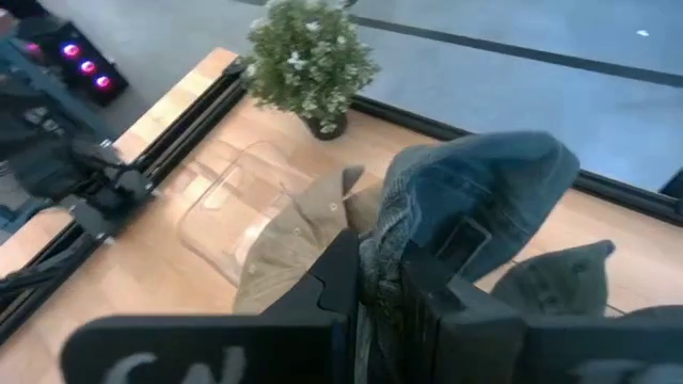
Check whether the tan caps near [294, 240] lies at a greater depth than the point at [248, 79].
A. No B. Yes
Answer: A.
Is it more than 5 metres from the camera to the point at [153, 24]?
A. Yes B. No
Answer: B.
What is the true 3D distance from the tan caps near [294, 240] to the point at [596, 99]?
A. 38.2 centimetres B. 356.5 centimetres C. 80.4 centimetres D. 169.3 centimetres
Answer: D.
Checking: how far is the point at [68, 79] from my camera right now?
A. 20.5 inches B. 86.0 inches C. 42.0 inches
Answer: B.
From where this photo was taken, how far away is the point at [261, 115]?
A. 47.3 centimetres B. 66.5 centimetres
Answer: B.
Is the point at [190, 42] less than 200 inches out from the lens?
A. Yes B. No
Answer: A.
